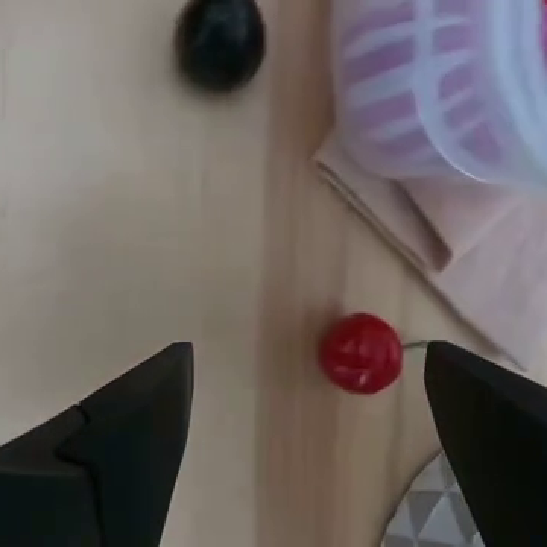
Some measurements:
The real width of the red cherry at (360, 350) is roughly 2.3 centimeters.
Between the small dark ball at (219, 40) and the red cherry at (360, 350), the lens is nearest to the small dark ball.
